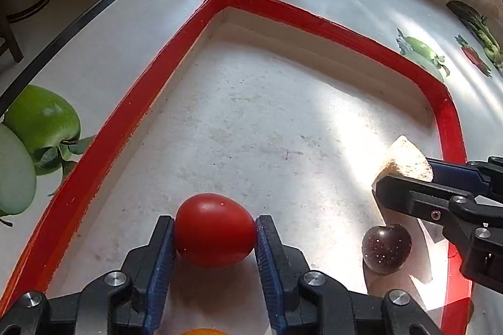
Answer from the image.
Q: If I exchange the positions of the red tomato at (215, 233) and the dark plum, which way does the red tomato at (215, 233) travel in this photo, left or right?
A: right
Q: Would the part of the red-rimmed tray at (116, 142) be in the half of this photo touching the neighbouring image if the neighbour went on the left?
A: yes
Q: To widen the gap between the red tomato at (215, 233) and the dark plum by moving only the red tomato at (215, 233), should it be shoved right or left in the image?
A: left
